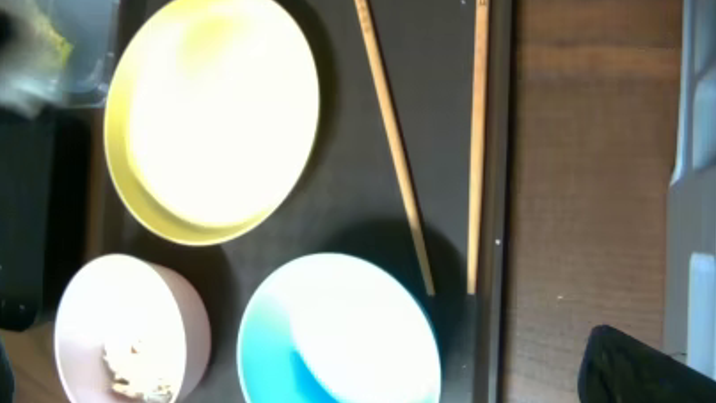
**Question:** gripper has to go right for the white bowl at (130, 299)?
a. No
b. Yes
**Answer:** a

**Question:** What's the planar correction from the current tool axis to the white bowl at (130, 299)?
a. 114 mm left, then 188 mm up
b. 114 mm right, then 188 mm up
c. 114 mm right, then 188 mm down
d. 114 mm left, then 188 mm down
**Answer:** d

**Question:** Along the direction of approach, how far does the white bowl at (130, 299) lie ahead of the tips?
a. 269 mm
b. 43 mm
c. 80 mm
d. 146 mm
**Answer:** a

